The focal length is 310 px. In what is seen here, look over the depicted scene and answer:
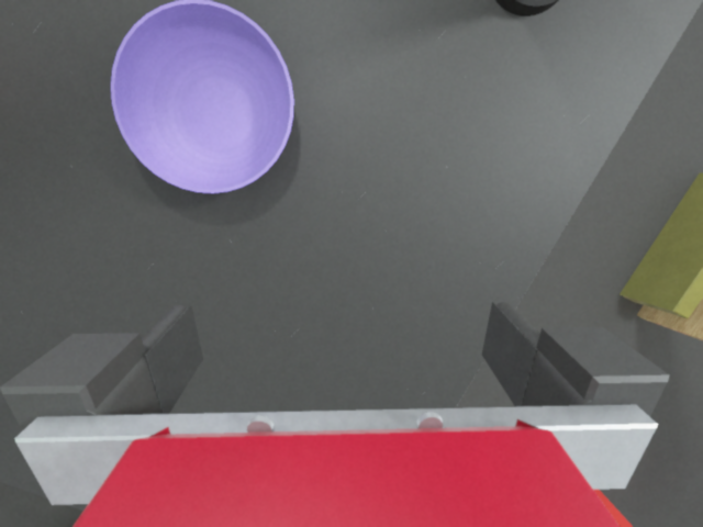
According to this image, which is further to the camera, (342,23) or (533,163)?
(533,163)

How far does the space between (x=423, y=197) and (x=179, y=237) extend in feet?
0.911

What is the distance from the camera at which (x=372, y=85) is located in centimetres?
32.6

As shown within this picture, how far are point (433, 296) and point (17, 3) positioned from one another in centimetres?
52.0

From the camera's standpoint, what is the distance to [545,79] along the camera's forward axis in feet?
1.084

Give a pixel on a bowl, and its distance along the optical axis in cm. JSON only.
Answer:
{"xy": [202, 96], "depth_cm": 31.9}

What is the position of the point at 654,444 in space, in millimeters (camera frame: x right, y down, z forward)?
(1497, 894, 1532)

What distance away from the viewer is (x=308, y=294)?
1.195 ft

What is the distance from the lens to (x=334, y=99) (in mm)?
327

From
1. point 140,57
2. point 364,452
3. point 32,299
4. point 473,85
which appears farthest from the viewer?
point 32,299

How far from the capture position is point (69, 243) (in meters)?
0.345

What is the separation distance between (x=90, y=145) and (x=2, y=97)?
9.3cm

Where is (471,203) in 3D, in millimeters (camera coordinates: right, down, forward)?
(137, -68, 351)

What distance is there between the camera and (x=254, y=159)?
323mm

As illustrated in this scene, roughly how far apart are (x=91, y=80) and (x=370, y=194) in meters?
0.309

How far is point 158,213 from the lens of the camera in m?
0.342

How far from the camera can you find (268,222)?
0.348 metres

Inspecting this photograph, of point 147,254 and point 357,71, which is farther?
point 147,254
